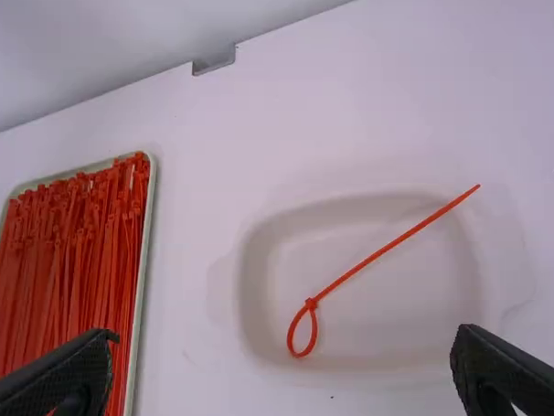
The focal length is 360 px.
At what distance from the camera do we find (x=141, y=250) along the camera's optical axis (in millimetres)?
387

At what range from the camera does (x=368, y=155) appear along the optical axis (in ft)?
1.120

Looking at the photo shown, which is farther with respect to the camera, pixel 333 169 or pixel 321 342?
pixel 333 169

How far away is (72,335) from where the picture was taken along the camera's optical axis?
378mm

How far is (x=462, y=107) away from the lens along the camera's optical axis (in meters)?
0.324

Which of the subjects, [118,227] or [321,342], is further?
[118,227]

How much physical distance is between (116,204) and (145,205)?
0.129ft

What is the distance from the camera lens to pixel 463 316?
0.830ft

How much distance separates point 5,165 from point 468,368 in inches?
27.11

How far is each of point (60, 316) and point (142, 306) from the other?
0.343ft

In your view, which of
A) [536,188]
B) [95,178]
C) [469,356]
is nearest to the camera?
[469,356]

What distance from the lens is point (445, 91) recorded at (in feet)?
1.103

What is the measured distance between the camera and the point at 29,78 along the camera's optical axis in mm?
541

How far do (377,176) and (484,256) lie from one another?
0.404 ft

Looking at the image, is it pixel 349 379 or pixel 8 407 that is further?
pixel 349 379

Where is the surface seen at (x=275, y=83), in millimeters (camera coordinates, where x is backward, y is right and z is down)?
(-421, -1, -145)

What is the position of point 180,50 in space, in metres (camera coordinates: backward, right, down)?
(-0.502, -0.134, -0.218)

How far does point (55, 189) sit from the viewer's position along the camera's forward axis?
1.593ft

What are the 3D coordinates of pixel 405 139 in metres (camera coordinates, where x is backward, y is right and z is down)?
(-0.333, 0.120, -0.064)

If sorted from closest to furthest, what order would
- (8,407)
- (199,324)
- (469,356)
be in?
(8,407), (469,356), (199,324)

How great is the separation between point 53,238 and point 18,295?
8.0 cm

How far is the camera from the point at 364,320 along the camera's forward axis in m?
0.285

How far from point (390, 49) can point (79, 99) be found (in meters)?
0.480
